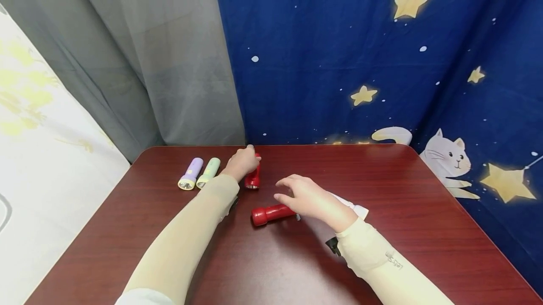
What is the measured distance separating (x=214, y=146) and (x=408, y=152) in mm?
708

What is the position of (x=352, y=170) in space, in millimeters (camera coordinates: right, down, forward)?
(250, 68, 658)

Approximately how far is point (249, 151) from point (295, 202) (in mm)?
222

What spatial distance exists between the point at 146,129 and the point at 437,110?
100.3 cm

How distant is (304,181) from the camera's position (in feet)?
1.309

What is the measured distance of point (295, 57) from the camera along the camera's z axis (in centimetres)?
51.7

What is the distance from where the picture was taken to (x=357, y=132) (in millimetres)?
718

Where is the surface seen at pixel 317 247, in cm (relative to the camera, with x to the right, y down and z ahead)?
(9.7, 24.9, 46.9)

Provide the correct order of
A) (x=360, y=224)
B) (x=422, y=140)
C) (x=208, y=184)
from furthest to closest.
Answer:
(x=422, y=140), (x=208, y=184), (x=360, y=224)

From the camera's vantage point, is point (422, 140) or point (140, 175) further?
point (422, 140)

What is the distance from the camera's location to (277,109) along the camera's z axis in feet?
2.056

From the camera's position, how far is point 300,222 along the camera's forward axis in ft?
1.679

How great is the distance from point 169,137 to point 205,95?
0.891ft

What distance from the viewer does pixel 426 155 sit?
656 mm

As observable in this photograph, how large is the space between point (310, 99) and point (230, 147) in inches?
13.38

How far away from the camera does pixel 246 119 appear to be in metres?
0.656

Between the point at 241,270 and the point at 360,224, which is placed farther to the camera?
the point at 241,270

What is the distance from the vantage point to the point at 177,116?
0.671 metres

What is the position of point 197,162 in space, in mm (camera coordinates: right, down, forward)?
(-248, 38, 631)

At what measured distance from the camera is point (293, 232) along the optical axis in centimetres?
49.5

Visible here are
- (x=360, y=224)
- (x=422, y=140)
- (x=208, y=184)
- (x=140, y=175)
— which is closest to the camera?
(x=360, y=224)

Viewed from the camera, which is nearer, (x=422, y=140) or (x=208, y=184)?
(x=208, y=184)

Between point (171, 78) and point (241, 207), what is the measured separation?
0.454 meters
